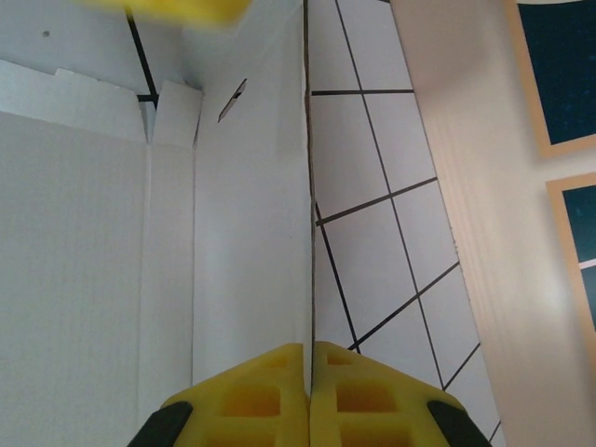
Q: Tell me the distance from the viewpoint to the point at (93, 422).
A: 16.5 centimeters
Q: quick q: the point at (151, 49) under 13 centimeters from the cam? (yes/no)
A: No
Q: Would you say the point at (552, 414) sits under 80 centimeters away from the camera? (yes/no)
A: Yes
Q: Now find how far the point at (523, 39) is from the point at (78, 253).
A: 38.6 centimeters
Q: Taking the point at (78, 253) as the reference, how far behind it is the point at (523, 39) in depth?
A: 15.5 centimeters
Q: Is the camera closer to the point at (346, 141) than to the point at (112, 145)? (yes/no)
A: No
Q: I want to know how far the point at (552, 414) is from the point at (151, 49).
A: 50.1 centimeters
